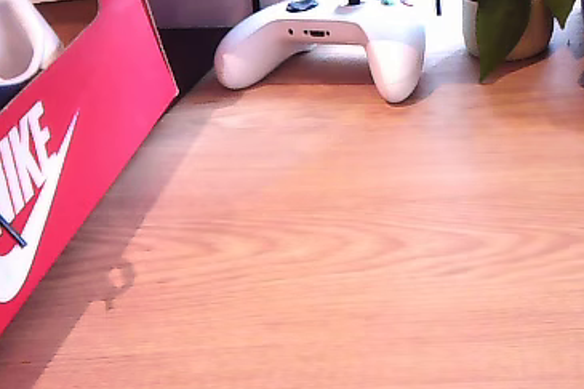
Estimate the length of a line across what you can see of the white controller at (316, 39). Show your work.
Actual size ≈ 14.3 cm
Endpoints: (229, 33), (422, 48)
Size in the image = sqrt((422 - 229)^2 + (48 - 33)^2) = 194 px
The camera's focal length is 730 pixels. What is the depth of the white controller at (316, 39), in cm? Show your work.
Distance = focal length * actual size / size in the image = 730 * 14.3 / 194 = 53.8 cm
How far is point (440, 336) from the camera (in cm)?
31.0
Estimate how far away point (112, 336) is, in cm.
33.4
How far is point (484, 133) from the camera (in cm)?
44.7
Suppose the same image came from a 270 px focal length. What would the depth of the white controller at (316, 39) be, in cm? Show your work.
Distance = focal length * actual size / size in the image = 270 * 14.3 / 194 = 19.9 cm
